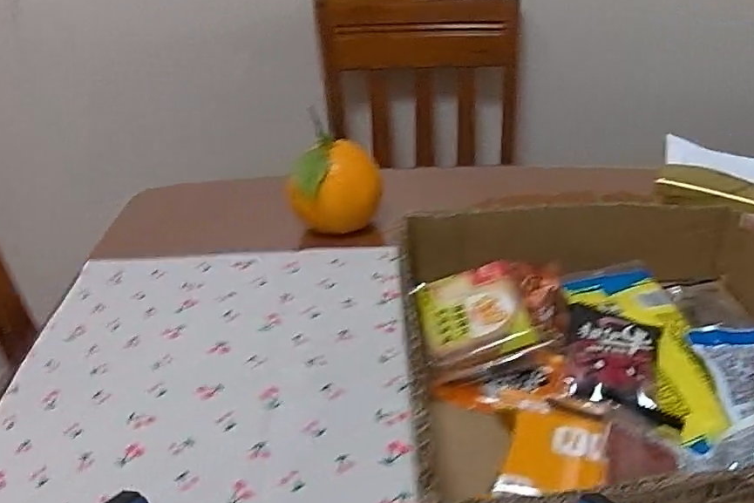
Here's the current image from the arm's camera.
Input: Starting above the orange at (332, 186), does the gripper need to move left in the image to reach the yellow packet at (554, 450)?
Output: no
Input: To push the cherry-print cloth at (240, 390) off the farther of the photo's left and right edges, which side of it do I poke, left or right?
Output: left
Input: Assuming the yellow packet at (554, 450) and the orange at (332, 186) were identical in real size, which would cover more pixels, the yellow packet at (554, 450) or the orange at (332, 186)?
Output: the yellow packet
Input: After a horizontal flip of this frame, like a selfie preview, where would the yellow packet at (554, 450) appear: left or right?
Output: left
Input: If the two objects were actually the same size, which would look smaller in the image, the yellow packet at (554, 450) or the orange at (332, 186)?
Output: the orange
